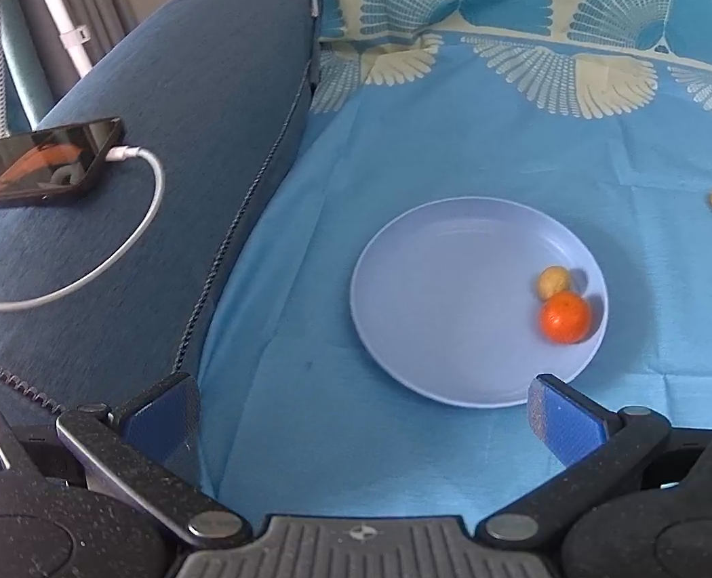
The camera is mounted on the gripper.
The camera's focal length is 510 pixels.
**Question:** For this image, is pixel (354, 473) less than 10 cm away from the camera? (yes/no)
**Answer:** No

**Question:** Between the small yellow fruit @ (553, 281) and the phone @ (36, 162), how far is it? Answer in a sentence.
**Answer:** A string stretched from the phone @ (36, 162) to the small yellow fruit @ (553, 281) would measure 38.6 cm.

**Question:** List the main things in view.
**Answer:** Plate, orange fruit, small yellowish round item, phone, white cable, gripper.

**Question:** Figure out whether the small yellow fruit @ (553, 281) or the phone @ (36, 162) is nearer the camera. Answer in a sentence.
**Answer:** Between the small yellow fruit @ (553, 281) and the phone @ (36, 162), the nearer to the camera turns out to be the phone.

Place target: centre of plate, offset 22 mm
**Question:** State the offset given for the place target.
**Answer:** 22 mm

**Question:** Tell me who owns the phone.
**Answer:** Can't tell from the photo.

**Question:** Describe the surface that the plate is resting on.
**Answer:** It rests on a blue cloth with a cream and teal pattern along the far edge.

